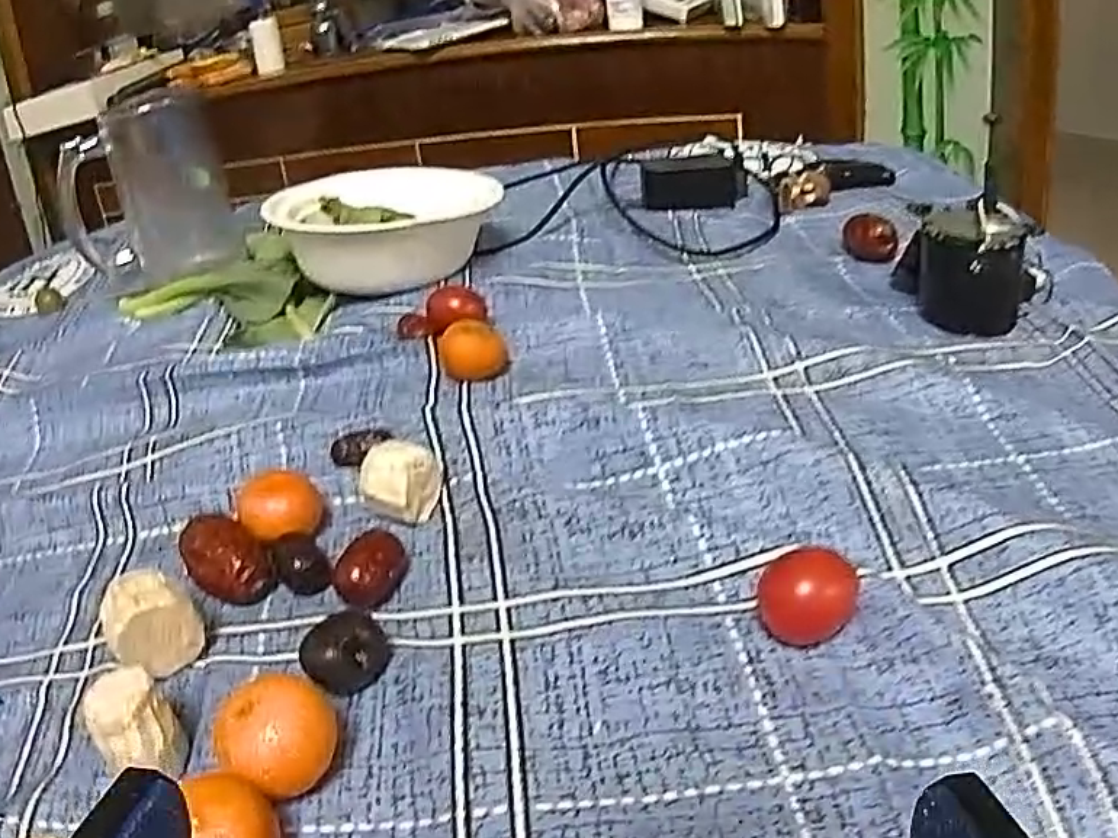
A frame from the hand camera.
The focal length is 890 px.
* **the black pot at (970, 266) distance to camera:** 40.2 cm
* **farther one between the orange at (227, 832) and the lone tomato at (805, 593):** The lone tomato
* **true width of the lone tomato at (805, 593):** 3.3 cm
